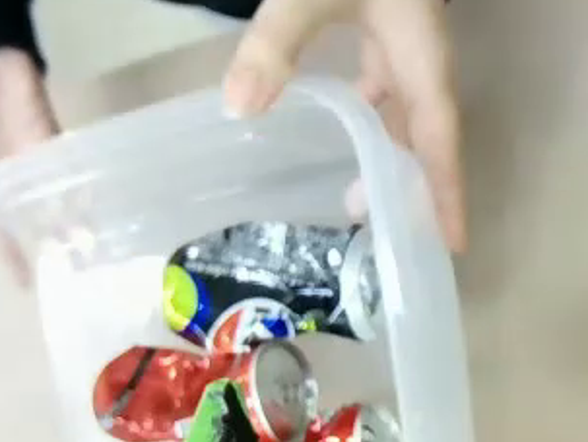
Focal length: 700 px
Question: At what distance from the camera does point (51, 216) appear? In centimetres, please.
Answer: 39.7cm

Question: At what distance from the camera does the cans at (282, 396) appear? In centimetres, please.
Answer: 30.4cm

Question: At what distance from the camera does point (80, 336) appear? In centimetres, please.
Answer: 42.4cm

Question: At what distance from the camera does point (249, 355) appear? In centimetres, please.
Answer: 30.8cm

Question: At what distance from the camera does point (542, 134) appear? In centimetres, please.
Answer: 39.2cm

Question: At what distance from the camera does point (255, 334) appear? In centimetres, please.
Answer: 31.8cm

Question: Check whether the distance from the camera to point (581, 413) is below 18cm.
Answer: no

